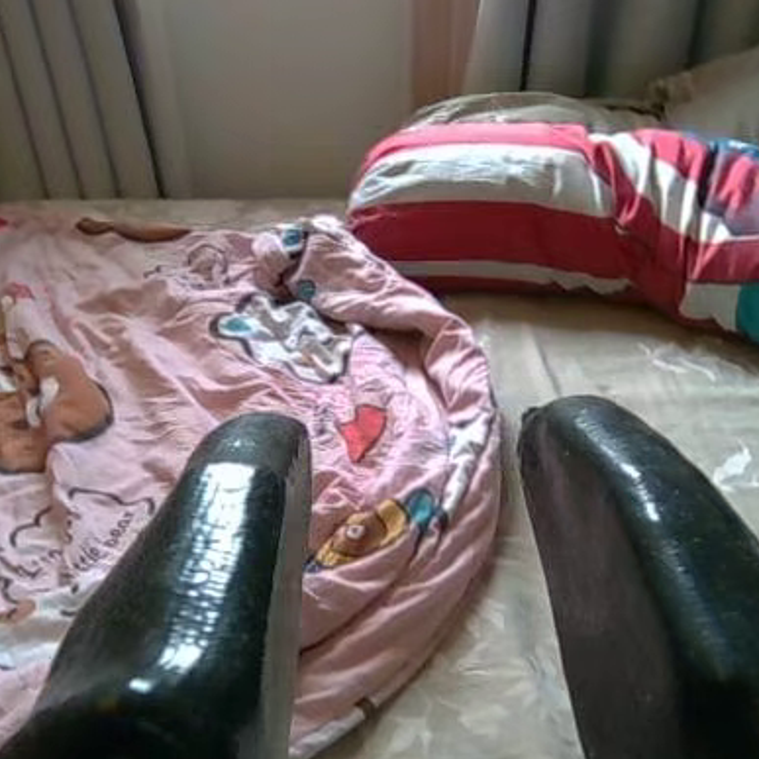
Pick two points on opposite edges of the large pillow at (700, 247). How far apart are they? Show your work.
Actual span ~ 19.9 cm
Opposite edges: (685, 320), (723, 141)
Span in pixels = sqrt((723 - 685)**2 + (320 - 141)**2) = 183 px
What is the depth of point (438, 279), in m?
0.971
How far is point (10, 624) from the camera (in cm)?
50.4
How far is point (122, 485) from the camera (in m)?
0.654
